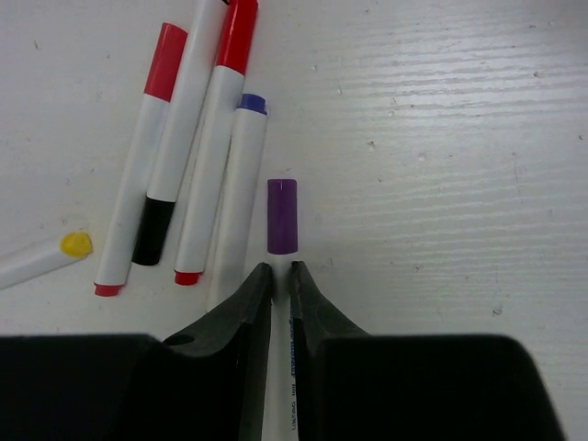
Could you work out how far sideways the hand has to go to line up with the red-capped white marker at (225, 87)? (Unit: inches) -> 0.9 inches left
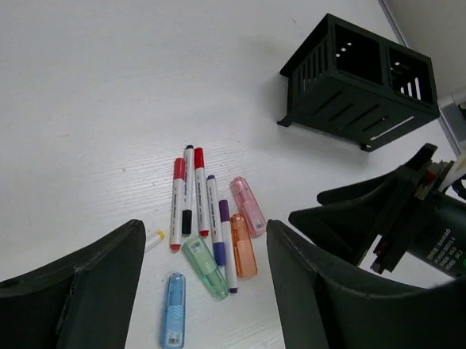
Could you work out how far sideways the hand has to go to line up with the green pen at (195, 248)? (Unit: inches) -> 0.8 inches left
